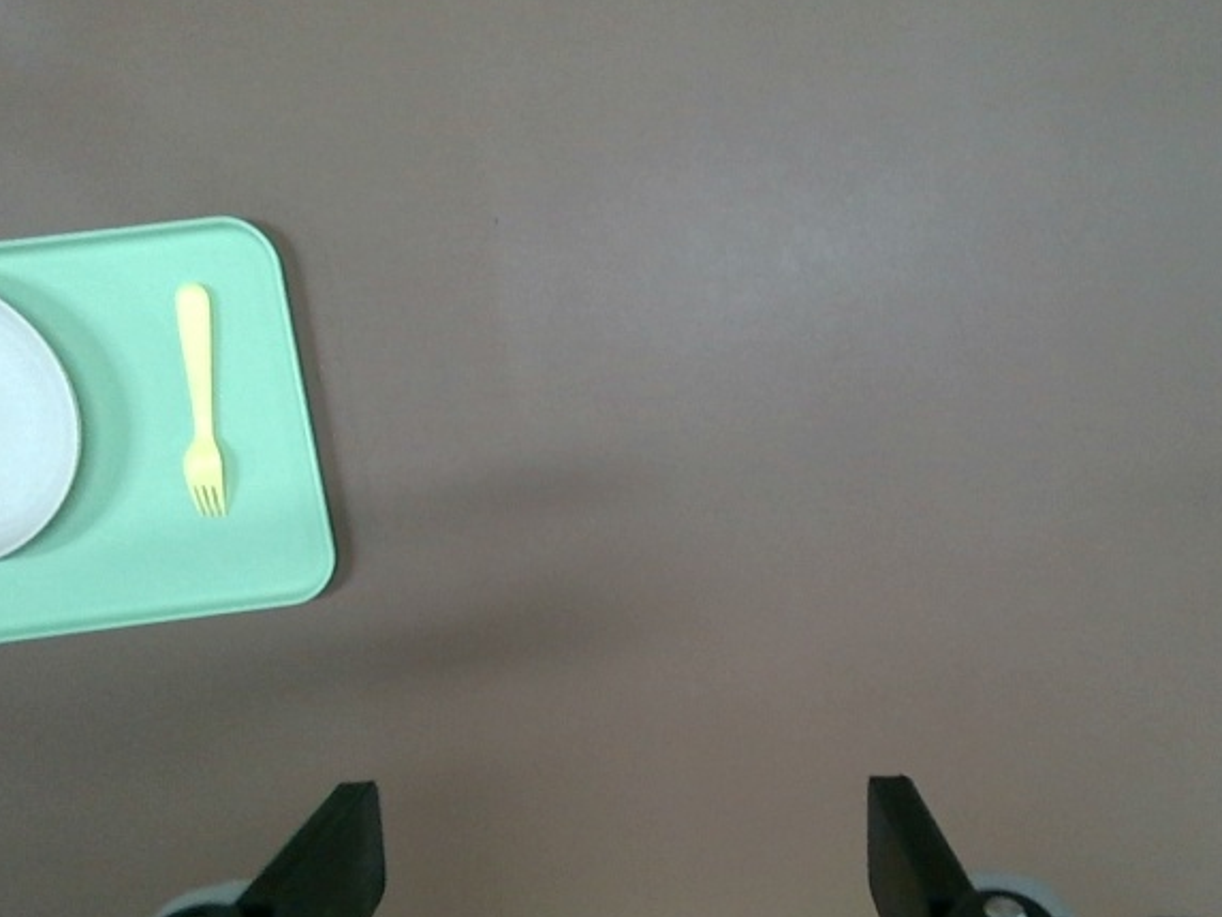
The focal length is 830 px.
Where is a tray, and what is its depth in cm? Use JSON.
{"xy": [127, 554], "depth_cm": 57.7}
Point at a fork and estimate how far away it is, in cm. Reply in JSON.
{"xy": [201, 462], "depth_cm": 56.7}
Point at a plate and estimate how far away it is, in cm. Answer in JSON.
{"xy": [37, 430], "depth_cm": 55.9}
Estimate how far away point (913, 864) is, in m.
0.118
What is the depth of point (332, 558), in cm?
58.1
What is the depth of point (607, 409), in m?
0.581
